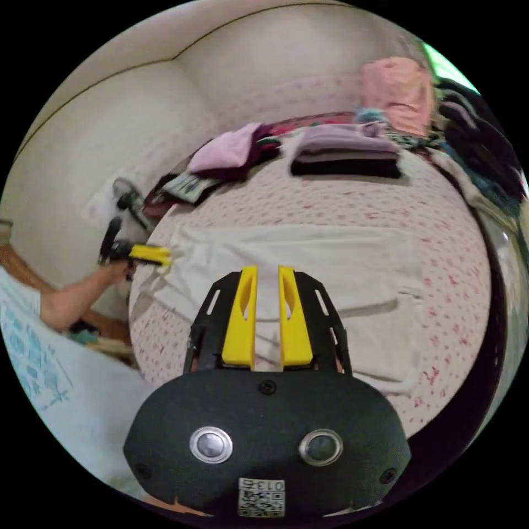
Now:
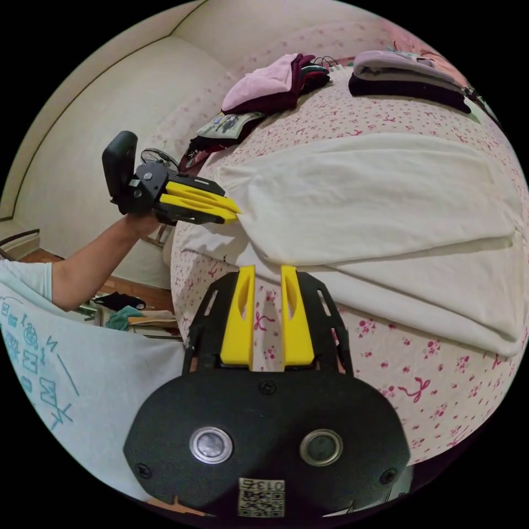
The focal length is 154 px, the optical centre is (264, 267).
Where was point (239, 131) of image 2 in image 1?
[198, 196]
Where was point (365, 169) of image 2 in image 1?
[265, 259]
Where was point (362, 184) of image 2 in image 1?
[260, 271]
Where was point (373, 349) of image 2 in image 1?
hidden
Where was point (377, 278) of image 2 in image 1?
[254, 332]
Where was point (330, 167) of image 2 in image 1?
[246, 255]
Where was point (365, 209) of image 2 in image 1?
[257, 289]
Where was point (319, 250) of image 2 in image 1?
hidden
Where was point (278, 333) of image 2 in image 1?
hidden
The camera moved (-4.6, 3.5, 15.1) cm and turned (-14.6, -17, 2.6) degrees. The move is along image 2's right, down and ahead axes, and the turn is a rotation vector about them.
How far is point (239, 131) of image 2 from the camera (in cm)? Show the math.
In image 1: (198, 196)
Lens distortion: too large to triangulate
Estimated depth ≈ 44.8 cm
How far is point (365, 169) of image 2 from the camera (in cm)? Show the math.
In image 1: (265, 259)
Lens distortion: too large to triangulate
Estimated depth ≈ 16.9 cm
